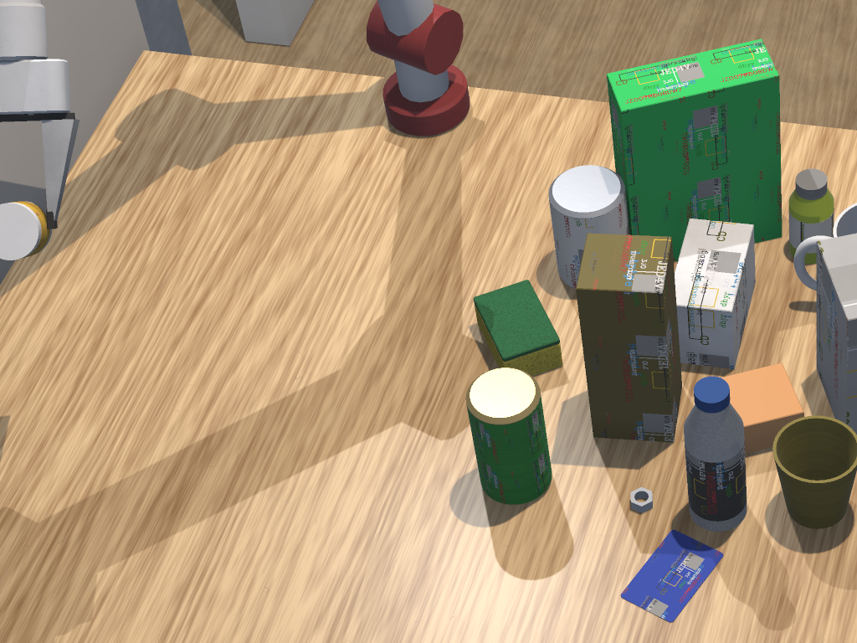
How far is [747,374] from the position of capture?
6.391 feet

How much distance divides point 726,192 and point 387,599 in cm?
52.6

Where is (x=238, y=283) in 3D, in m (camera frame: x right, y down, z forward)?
(-0.194, -0.039, 2.175)

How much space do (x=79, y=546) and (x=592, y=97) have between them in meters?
1.673

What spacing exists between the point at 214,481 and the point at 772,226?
0.605m

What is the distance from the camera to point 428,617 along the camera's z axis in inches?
73.15

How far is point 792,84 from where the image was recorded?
3.381 meters

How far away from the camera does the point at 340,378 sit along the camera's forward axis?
2065 millimetres

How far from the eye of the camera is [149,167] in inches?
91.19

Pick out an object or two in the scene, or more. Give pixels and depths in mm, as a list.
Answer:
- box [700, 141]: 2004 mm

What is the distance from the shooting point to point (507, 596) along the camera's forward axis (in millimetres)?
1862

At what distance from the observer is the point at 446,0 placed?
143.57 inches

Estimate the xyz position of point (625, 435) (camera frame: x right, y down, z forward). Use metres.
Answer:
(0.182, 0.106, 1.961)

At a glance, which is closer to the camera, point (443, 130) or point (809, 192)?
point (809, 192)

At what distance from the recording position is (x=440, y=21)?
7.226 feet

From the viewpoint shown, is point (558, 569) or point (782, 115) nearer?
point (558, 569)

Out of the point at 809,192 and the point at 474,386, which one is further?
the point at 809,192

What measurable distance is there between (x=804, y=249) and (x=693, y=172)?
131 millimetres
